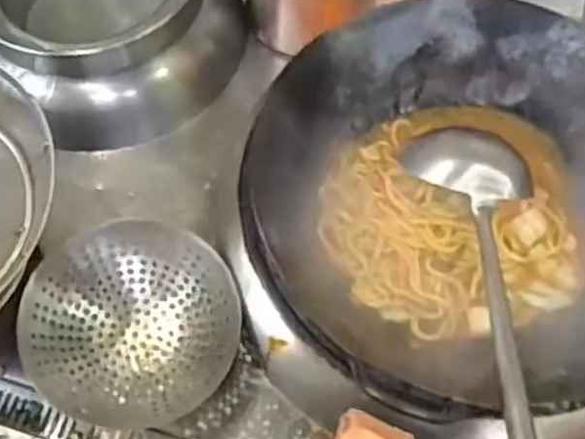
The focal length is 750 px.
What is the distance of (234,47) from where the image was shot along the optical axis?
3.337 feet

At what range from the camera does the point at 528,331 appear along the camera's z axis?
2.304ft

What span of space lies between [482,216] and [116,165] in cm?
50.2

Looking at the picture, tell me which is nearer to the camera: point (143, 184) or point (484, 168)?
point (484, 168)

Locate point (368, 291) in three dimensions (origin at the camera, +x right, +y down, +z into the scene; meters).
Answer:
(0.073, 0.071, 0.723)

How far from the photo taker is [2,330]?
0.754 meters

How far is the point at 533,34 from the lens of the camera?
32.48 inches

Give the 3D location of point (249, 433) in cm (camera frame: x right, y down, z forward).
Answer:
(-4.7, 23.4, 80.0)

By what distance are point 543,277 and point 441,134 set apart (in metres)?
0.175

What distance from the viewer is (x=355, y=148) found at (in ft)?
2.654

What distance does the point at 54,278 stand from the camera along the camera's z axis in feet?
2.624

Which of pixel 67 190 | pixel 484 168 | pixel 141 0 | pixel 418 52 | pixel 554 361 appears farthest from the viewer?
pixel 141 0

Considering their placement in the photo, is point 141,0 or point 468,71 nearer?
point 468,71

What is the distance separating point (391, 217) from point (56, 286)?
368 mm

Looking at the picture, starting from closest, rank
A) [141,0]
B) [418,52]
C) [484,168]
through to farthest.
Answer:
[484,168], [418,52], [141,0]

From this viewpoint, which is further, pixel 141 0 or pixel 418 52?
pixel 141 0

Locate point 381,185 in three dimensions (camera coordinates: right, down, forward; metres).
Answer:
(0.090, -0.034, 0.777)

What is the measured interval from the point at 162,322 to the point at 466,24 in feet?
1.507

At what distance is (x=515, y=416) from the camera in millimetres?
591

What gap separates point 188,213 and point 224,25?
27.3 cm

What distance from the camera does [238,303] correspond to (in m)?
0.790

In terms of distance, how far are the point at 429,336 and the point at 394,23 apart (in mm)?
327

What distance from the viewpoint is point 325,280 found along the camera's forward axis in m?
0.720
